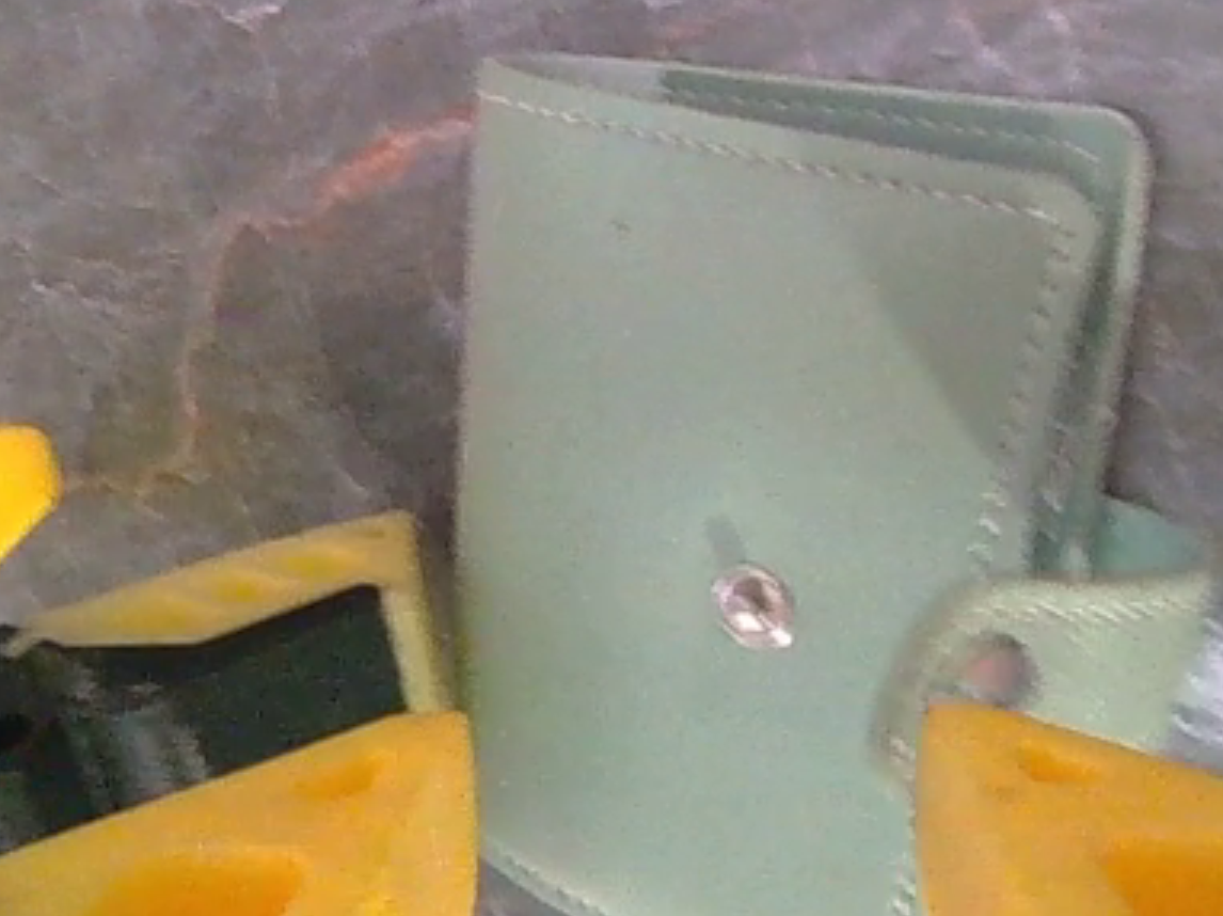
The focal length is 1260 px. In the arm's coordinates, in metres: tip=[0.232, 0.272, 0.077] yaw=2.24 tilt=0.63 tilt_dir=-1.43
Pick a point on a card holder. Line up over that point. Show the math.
Card holder: pixel (769, 590)
Spot straight below the gripper: (937, 554)
Error right in the picture: about -0.019 m
Error up in the picture: about -0.008 m
Picture right, in the arm's axes = (cos(yaw), sin(yaw)) = (cos(2.24), sin(2.24)) = (-0.620, 0.784)
Picture up, in the arm's axes = (-sin(yaw), cos(yaw)) = (-0.784, -0.620)
Move = error right * picture right + error up * picture up = -0.019 * (-0.620, 0.784) + (-0.008) * (-0.784, -0.620) = (0.018, -0.010) m
Target = tip + move = (0.232, 0.272) + (0.018, -0.010) = (0.250, 0.262) m
Length of the move = sqrt(0.018^2 + (-0.010)^2) = 0.021 m
Lined up before moving (within 0.02 m)? 0.021 >= 0.02, so no
